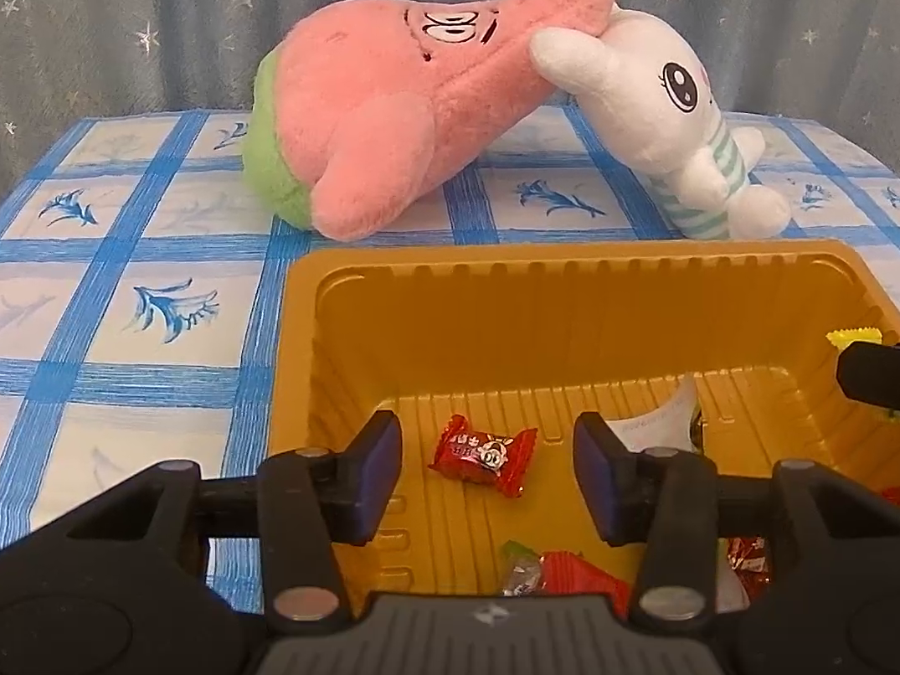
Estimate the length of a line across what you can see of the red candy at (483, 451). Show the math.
True size ≈ 3.7 cm
Edges: (439, 437), (528, 465)
Apparent size = √((528 - 439)² + (465 - 437)²) = 93 px
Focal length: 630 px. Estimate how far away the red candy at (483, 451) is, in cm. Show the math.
Depth = focal length × true size / apparent size = 630 × 3.7 / 93 = 25.1 cm
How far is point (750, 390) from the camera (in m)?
0.291
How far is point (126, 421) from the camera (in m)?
0.247
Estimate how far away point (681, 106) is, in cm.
32.0
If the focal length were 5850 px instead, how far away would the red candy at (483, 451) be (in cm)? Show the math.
Depth = focal length × true size / apparent size = 5850 × 3.7 / 93 = 232.7 cm
